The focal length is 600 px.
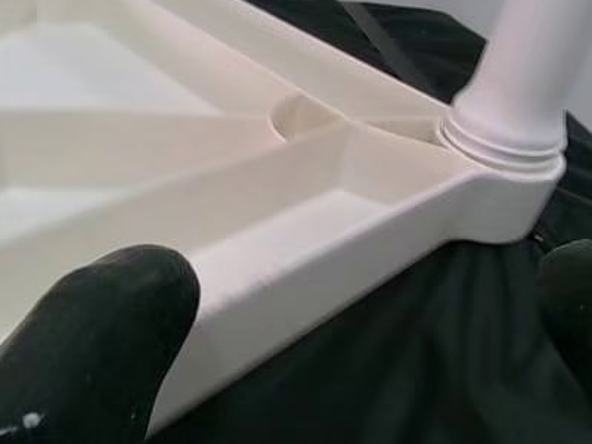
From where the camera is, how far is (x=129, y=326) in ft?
0.24

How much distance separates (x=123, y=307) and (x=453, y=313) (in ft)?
0.45

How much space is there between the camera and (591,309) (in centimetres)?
8.2

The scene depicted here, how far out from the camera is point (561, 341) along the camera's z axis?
3.52 inches

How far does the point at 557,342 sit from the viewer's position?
9.2 centimetres

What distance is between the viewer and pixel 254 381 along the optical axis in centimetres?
15.3

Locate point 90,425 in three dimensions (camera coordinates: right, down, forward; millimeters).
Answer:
(-21, 21, 63)

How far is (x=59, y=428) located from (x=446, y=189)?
0.16 meters

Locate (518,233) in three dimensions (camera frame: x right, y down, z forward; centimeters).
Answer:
(8.6, 0.5, 22.6)

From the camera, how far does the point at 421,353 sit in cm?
17.4

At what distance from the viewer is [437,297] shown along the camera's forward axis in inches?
7.69

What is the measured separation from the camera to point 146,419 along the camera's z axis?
8.4 cm

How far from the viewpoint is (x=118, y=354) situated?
7.0cm

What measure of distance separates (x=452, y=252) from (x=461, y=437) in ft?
0.27

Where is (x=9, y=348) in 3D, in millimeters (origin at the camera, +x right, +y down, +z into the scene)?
(-31, 14, 65)
